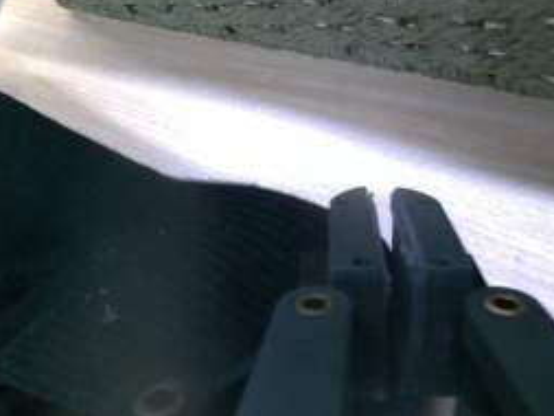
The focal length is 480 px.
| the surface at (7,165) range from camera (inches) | 8.4 |
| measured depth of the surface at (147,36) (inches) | 8.4 |
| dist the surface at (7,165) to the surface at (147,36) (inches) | 3.1 |
